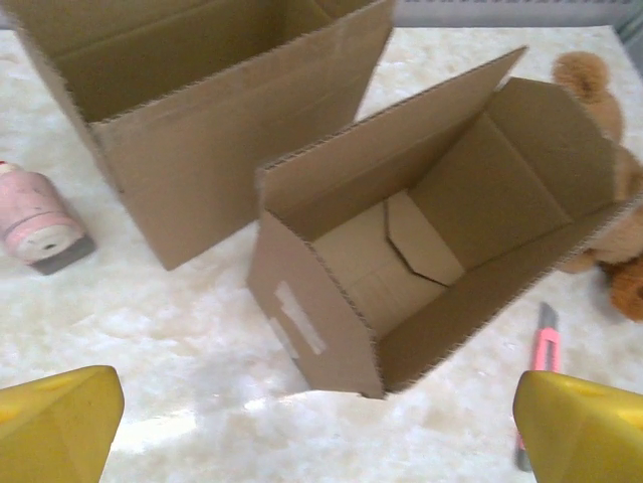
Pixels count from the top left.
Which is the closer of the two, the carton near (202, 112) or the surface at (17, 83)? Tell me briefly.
The carton near (202, 112) is closest.
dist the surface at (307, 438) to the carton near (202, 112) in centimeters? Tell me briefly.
About 31.0 cm, straight-line.
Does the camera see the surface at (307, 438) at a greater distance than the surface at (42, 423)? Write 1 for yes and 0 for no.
1
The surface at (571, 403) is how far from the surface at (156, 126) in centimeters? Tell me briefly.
Roughly 22.4 cm in a straight line.
